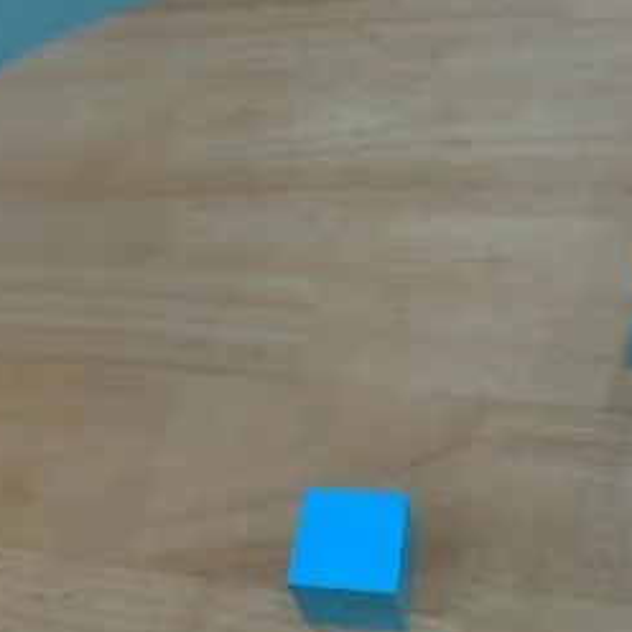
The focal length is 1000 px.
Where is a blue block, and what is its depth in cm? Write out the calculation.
Pixel: (350, 546)
Edge pixels: (348, 627), (353, 489)
Size in pixels = sqrt((353 - 348)**2 + (627 - 489)**2) = 138 px
True size ~ 4.0 cm
Depth = focal length * true size / size in pixels = 1000 * 4.0 / 138 = 29.0 cm
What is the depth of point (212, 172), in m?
0.404
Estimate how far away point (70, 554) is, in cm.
33.5
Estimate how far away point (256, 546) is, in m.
0.317
